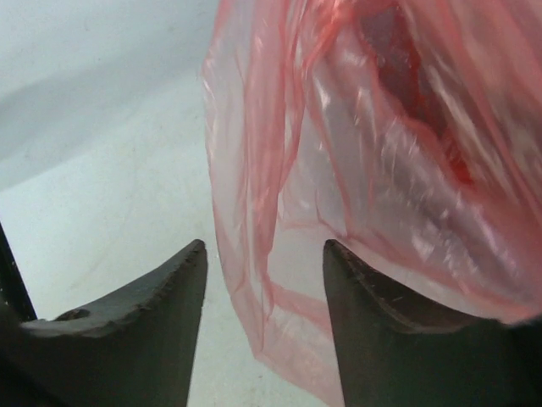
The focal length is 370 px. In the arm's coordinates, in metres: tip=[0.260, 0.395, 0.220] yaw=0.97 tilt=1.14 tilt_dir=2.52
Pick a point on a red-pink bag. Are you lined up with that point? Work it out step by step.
Red-pink bag: at (415, 116)
Spot straight below the gripper: (253, 274)
Error right in the picture ≈ 0.106 m
Error up in the picture ≈ 0.095 m
Picture right, in the arm's axes = (cos(yaw), sin(yaw)) = (cos(0.97), sin(0.97)) = (0.565, 0.825)
Picture up, in the arm's axes = (-sin(yaw), cos(yaw)) = (-0.825, 0.565)
Move = error right × picture right + error up × picture up = 0.106 × (0.565, 0.825) + 0.095 × (-0.825, 0.565) = (-0.018, 0.141) m
Target = tip + move = (0.260, 0.395) + (-0.018, 0.141) = (0.242, 0.536) m
Distance to move = √((-0.018)² + 0.141²) = 0.142 m
Lined up (within 0.02 m)? 0.142 ≥ 0.02, so no
